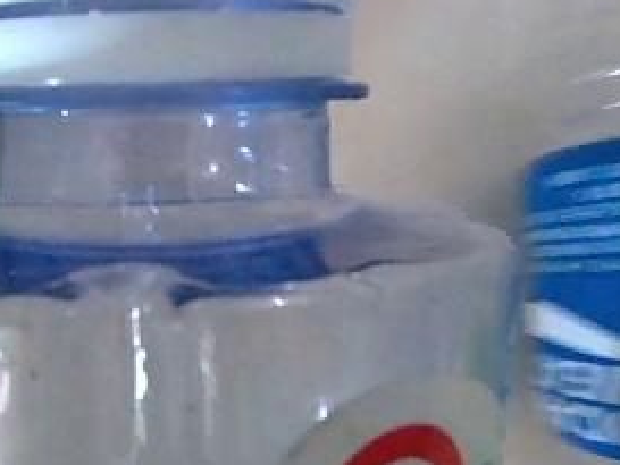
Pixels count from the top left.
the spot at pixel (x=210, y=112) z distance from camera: 0.063 meters
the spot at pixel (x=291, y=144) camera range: 0.067 meters
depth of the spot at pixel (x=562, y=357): 0.143 meters
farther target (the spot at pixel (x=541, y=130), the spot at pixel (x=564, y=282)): the spot at pixel (x=541, y=130)
